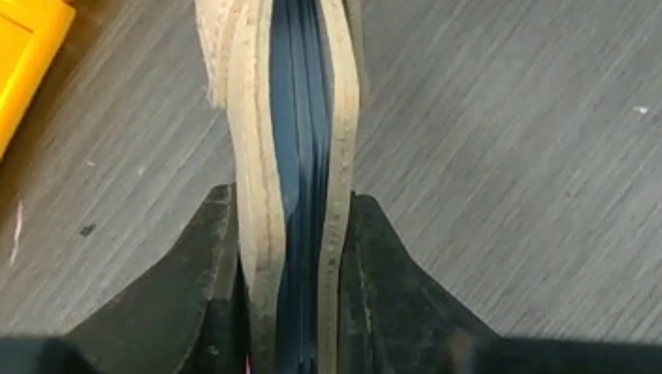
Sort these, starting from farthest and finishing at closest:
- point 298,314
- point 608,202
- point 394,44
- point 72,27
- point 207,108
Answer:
point 72,27
point 207,108
point 394,44
point 608,202
point 298,314

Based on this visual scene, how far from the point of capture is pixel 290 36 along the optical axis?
0.11 metres

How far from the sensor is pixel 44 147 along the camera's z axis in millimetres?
327

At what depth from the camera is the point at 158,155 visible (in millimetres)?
303

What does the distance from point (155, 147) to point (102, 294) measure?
0.06m

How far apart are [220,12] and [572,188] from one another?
0.15m

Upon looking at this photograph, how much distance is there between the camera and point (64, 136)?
1.063 ft

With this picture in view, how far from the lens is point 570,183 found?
24.0 centimetres

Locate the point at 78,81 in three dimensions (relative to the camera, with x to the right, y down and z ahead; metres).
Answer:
(-0.104, -0.043, 0.328)

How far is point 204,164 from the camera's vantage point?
0.29 metres

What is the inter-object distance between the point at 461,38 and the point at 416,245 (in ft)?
0.23

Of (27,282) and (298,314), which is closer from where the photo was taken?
(298,314)

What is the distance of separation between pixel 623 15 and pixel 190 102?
154mm

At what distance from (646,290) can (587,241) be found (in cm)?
2.0

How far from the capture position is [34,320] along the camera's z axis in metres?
0.31

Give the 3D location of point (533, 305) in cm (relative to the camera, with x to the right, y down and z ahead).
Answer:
(5.7, 3.3, 23.7)

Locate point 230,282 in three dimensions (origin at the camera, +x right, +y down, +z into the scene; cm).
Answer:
(-1.3, 1.2, 10.2)

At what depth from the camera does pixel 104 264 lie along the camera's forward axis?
302 mm

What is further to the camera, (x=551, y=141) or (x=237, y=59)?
(x=551, y=141)

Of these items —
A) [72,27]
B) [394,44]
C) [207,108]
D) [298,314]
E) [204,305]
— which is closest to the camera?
[204,305]

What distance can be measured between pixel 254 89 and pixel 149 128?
0.21 metres

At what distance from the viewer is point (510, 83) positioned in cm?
25.4

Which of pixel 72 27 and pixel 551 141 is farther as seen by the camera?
pixel 72 27
